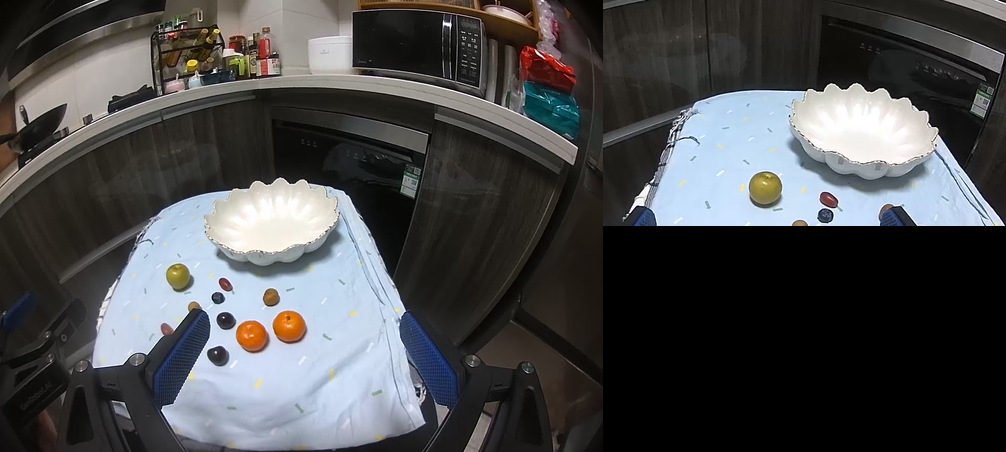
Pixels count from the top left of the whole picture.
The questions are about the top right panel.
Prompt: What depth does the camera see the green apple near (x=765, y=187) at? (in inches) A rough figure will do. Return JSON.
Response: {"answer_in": 15}

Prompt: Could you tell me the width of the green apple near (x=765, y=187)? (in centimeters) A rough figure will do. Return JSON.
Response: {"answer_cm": 5}

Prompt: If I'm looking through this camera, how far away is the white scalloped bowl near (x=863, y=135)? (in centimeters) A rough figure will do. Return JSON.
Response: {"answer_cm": 53}

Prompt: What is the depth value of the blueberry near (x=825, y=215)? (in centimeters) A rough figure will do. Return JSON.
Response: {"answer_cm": 36}

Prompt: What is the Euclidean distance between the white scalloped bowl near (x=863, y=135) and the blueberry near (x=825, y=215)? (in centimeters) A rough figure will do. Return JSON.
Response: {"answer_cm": 24}

